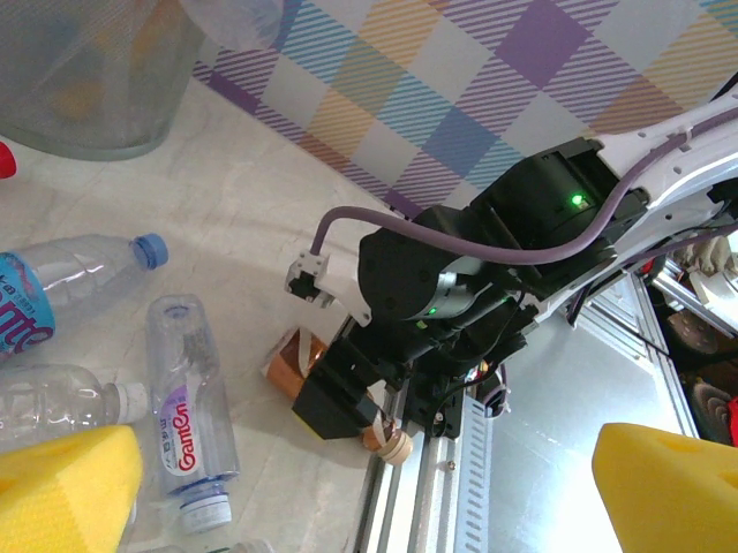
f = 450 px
Of the two, the spot at pixel [271, 78] and the spot at pixel [525, 519], the farther is the spot at pixel [271, 78].
The estimated depth of the spot at pixel [632, 21] from the camera is 57 cm.
As the crow flies, the spot at pixel [632, 21] to the spot at pixel [438, 516] is 63 cm.
The depth of the spot at pixel [438, 516] minus the depth of the spot at pixel [345, 280] comes out to 9 cm.
Taking the spot at pixel [581, 242] as the reference, the spot at pixel [28, 242] is farther away by 14 cm.
